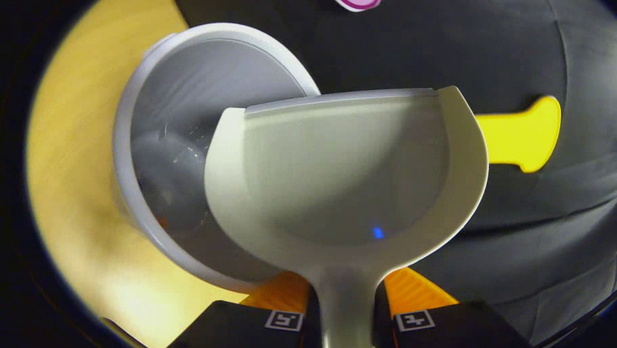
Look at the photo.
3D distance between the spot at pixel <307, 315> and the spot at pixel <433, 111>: 18.0 centimeters
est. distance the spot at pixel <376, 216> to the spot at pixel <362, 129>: 7.7 centimeters
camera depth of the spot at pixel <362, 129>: 16.2 centimeters
